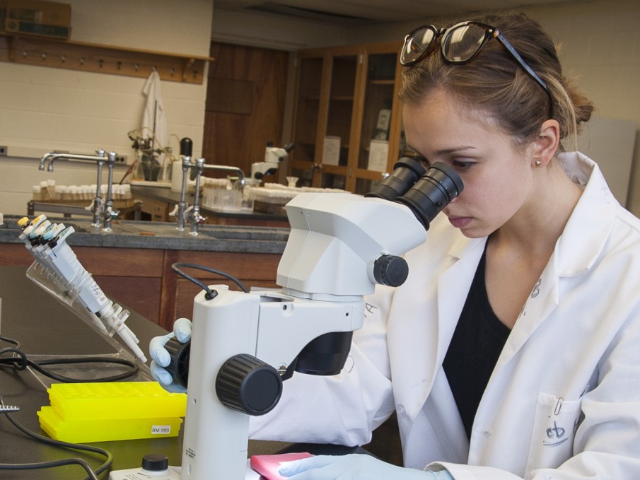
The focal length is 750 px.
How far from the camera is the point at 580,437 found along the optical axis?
1097 millimetres

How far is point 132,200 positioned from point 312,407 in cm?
373

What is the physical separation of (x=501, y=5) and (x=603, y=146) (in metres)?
1.64

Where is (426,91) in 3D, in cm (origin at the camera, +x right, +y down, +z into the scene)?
(18, -25, 126)

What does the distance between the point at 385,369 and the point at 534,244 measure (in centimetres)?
37

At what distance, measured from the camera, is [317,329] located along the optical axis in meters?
0.89

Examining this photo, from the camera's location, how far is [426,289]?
4.88ft

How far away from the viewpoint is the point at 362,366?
1409 millimetres

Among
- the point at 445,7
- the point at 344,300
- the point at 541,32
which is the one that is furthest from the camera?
the point at 445,7

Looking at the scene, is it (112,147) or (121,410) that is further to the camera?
(112,147)

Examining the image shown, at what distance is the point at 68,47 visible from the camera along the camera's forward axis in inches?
243

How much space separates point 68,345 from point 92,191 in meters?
3.16

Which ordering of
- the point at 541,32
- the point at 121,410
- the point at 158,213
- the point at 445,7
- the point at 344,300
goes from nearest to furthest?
the point at 344,300, the point at 121,410, the point at 541,32, the point at 158,213, the point at 445,7

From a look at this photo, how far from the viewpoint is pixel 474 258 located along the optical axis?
1.48 m

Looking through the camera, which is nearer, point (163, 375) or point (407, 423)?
point (163, 375)

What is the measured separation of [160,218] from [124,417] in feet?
12.3

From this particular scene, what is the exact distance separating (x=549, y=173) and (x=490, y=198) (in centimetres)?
18

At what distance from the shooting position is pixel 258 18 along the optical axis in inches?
299

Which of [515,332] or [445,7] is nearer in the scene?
[515,332]

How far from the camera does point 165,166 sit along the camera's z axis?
19.1 feet

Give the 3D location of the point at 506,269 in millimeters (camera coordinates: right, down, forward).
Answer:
(364, 58, 1457)

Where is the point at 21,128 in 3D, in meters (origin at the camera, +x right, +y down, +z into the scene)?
(-2.42, -0.91, 6.16)

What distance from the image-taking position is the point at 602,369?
1.12 metres
